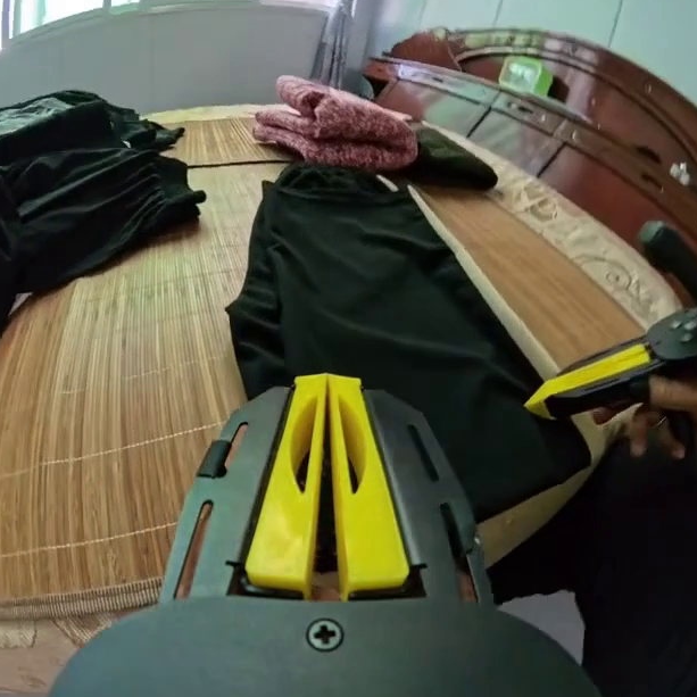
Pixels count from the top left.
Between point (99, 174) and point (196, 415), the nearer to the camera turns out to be point (196, 415).
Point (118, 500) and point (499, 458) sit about 40 cm from each other.
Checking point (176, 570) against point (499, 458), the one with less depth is point (176, 570).
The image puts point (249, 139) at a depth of 109 cm.
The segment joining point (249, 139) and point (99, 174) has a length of 76 cm.
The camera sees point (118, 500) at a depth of 23 cm.
